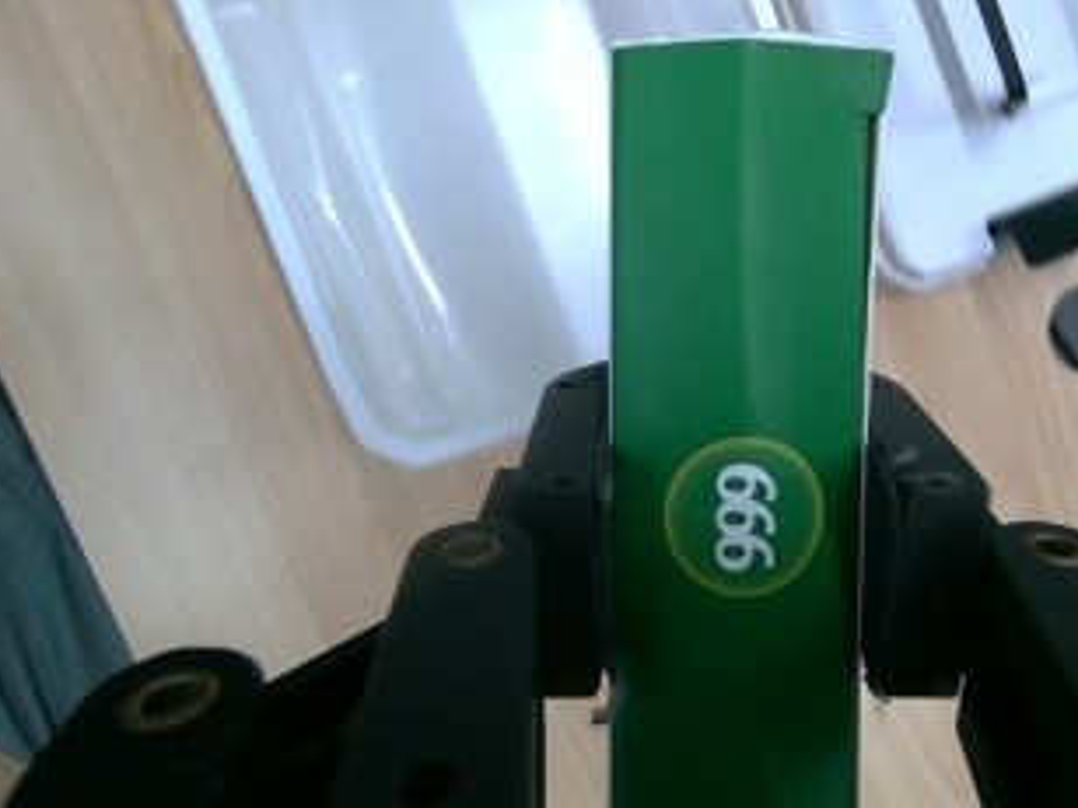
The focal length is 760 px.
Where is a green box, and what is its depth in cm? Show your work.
Position in the image: (743, 127)
Opposite edges: (614, 421), (862, 421)
Size in pixels = 862 − 614 = 248 px
True size ≈ 2.8 cm
Distance from the camera = focal length × true size ÷ size in pixels = 760 × 2.8 ÷ 248 = 8.6 cm
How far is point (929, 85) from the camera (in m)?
0.367
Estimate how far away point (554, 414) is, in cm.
9.5
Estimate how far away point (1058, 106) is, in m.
0.378
